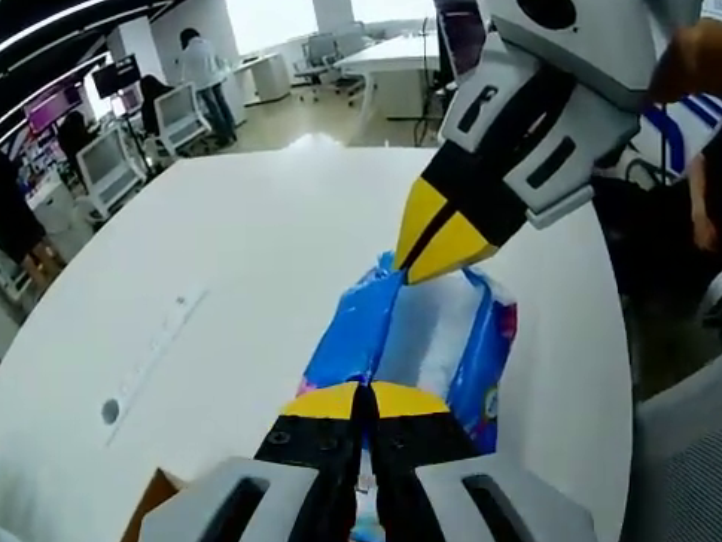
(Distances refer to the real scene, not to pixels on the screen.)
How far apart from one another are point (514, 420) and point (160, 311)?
49.7 cm

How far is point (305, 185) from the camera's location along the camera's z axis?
0.600 metres

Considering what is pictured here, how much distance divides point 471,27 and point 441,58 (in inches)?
5.03

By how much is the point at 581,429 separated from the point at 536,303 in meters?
0.160

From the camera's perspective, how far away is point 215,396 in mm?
316

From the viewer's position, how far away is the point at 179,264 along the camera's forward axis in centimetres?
49.7

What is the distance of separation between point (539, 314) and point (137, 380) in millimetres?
523

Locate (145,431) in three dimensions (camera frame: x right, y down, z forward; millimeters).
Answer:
(-266, 205, 285)

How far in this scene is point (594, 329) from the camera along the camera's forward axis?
0.283m

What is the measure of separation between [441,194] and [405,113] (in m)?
2.828

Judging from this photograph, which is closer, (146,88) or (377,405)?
(377,405)

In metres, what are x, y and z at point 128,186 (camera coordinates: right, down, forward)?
(-1.792, -0.597, 1.872)

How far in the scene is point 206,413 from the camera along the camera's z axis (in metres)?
0.302

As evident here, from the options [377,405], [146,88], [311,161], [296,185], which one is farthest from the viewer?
[146,88]

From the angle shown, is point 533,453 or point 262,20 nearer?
point 533,453

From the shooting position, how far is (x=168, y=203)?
2.250 ft

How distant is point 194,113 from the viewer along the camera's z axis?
234.8cm

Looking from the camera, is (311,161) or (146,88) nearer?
(311,161)

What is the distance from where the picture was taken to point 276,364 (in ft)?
1.109

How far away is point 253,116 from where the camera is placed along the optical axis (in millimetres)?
3852

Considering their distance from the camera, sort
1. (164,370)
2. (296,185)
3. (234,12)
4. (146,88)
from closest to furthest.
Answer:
(164,370), (296,185), (146,88), (234,12)

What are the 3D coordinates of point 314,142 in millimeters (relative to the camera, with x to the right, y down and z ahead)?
(-431, -1178, 2709)

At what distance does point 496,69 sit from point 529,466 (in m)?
0.300
